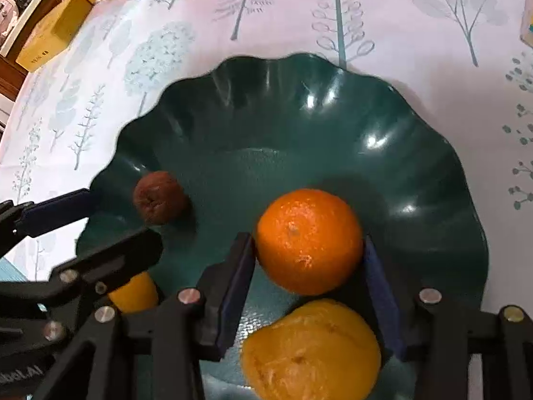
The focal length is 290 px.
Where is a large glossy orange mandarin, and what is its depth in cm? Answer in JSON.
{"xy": [308, 232], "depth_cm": 10.5}
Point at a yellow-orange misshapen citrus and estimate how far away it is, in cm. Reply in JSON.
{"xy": [311, 365], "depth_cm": 8.2}
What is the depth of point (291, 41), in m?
0.20
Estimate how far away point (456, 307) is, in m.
0.07
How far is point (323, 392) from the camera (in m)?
0.08
